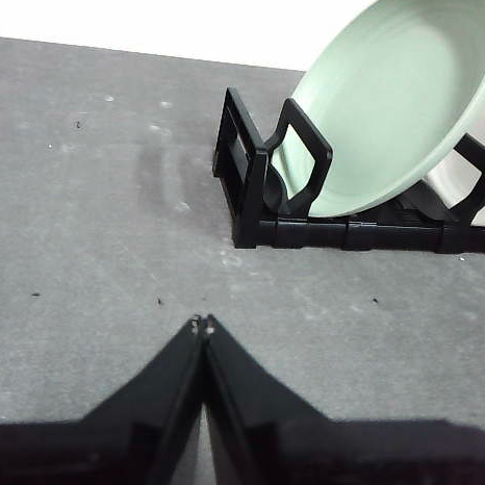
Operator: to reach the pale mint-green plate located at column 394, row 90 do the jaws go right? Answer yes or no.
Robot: yes
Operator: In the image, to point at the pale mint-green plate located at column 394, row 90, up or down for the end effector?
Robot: up
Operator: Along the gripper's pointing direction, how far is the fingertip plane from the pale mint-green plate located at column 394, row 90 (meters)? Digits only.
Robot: 0.263
